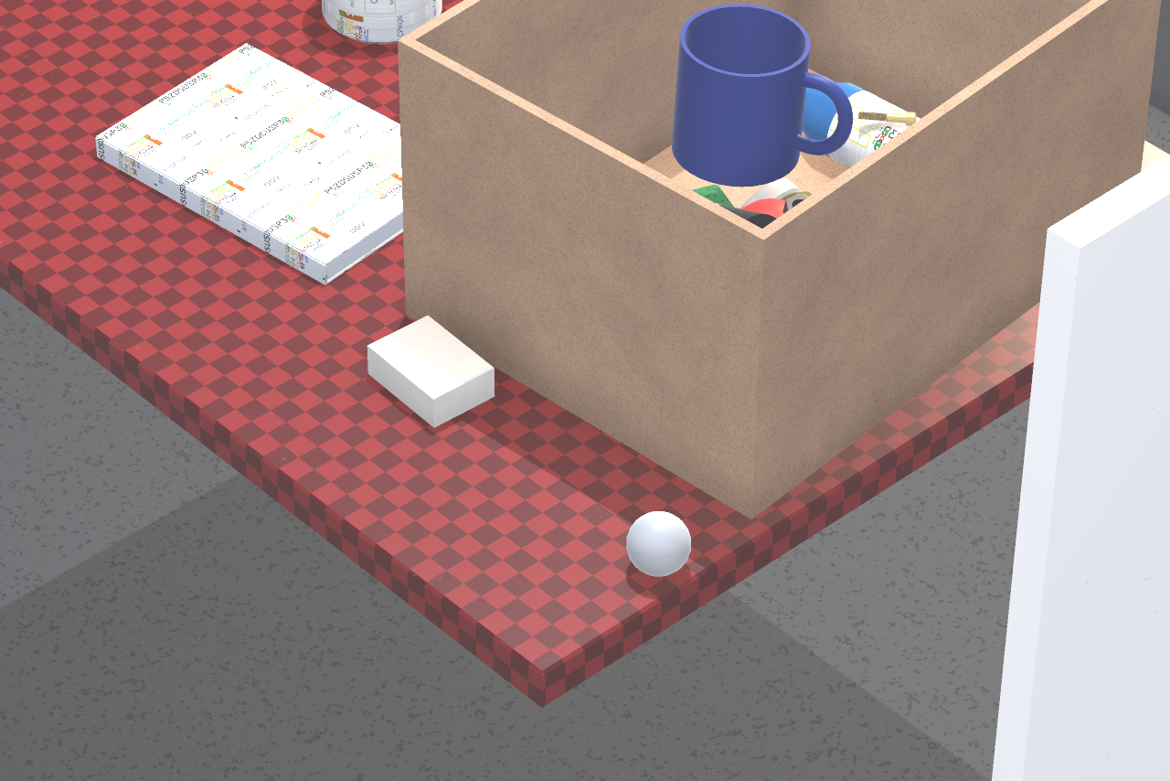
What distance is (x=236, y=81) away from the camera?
2.823 m

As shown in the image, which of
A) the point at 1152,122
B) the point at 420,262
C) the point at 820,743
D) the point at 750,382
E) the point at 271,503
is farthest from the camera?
the point at 1152,122

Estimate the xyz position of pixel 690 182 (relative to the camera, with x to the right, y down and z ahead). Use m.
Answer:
(0.073, -0.143, 2.760)

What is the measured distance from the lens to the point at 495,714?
11.101 ft

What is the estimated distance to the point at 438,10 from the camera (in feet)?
9.512

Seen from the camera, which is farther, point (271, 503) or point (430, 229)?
point (271, 503)

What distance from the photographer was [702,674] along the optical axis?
3422mm

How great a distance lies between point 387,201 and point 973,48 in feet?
1.354

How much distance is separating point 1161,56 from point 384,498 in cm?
170.5

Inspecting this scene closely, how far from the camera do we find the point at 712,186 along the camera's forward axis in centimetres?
270.1

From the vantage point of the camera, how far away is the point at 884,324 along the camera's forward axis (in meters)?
2.516

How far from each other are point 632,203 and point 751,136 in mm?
179

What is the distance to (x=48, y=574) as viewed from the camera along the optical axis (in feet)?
11.527

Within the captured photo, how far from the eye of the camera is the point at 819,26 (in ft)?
9.300

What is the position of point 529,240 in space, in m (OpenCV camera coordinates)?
(-0.035, -0.094, 2.517)

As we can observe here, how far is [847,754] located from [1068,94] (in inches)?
36.64

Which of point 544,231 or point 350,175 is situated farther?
point 350,175
